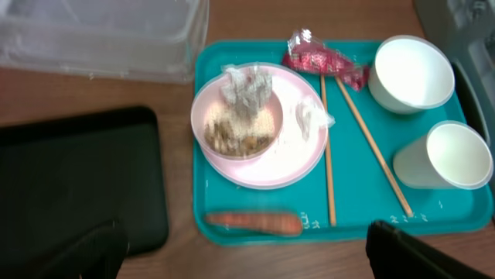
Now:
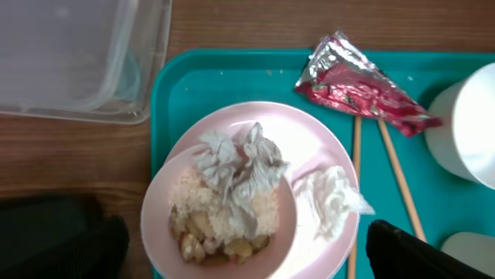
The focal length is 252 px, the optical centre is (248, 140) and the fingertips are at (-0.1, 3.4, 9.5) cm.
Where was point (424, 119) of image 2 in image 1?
[360, 71]
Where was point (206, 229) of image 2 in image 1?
[229, 132]
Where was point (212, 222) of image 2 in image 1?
[232, 128]
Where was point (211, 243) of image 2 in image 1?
[231, 142]
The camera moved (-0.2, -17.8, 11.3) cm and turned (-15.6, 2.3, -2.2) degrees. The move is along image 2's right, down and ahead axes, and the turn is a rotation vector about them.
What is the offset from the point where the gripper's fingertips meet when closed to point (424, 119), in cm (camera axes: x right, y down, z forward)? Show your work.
Same point in image 1: (360, 71)
Lens distortion: small
Corrected for the turn = (360, 71) rotated by (15.6, -2.3, 2.2) degrees = (365, -4)
Parallax in y = -4 - 119 = -123 px
Pixels from centre = -4 - 140 = -144 px
Depth = (focal length * move down - pixels from centre * move ahead) / parallax = (252 * (-17.8) - (-144) * 11.3) / (-123) = (-4485.6 - (-1627.2)) / (-123) = -2858.4 / (-123) = 23.2 cm
Right of the camera ~ 16.4 cm
Down from the camera ~ -1.9 cm
Offset = (right, down, depth) - fingertips = (16.4, -1.9, 23.2) - (-0.1, 3.4, 9.5) = (16.5, -5.3, 13.7) cm
Between the fingers? no
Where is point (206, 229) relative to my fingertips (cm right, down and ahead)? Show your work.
Same point in image 1: (229, 132)
Lens distortion: small
Corrected for the turn = (229, 132) rotated by (15.6, -2.3, 2.2) degrees = (219, 60)
Parallax in y = 60 - 229 = -169 px
Pixels from centre = 60 - 140 = -80 px
Depth = (focal length * move down - pixels from centre * move ahead) / parallax = (252 * (-17.8) - (-80) * 11.3) / (-169) = (-4485.6 - (-904)) / (-169) = -3581.6 / (-169) = 21.2 cm
Right of the camera = (x - centre x) * depth / focal length = (206 - 248) * 21.2 / 252 = -3.5 cm
Down from the camera = (y - centre y) * depth / focal length = (229 - 140) * 21.2 / 252 = 7.5 cm
Offset = (right, down, depth) - fingertips = (-3.5, 7.5, 21.2) - (-0.1, 3.4, 9.5) = (-3.4, 4.1, 11.7) cm
Between the fingers? no
